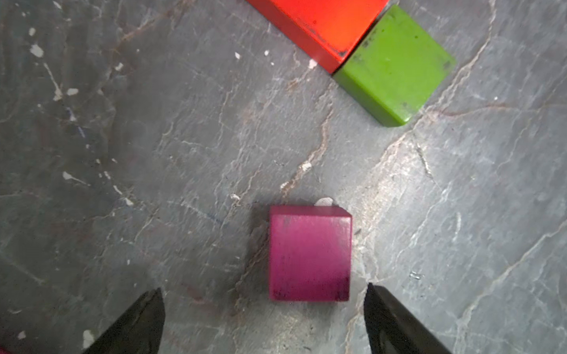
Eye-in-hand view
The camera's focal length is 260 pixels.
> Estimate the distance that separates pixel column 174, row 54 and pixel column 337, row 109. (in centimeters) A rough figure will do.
7 cm
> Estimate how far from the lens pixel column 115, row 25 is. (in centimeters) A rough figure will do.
10 cm
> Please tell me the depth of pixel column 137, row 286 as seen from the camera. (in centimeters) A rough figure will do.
11 cm
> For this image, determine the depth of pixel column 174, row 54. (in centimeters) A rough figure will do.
10 cm
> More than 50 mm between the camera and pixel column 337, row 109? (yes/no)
yes
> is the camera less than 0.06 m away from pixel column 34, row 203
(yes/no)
no
